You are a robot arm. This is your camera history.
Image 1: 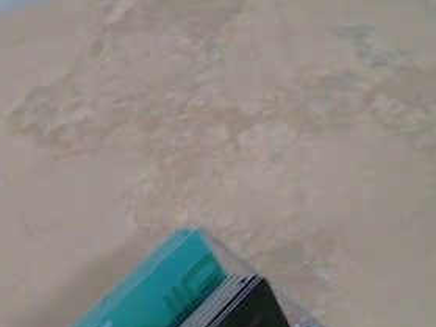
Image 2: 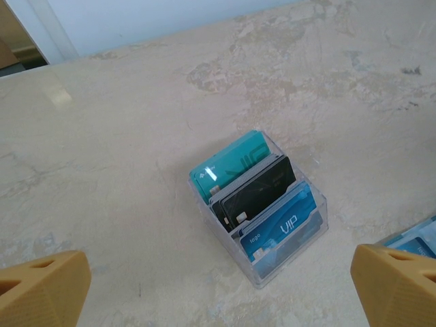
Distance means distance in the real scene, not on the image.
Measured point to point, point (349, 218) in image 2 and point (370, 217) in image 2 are 2.4 centimetres apart.
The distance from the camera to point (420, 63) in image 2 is 42.9 centimetres.
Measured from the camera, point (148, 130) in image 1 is 44.9 centimetres away.
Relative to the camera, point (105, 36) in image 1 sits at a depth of 52.4 centimetres.
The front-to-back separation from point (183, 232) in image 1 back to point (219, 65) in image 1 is 20.3 centimetres.
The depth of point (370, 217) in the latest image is 29.9 centimetres.
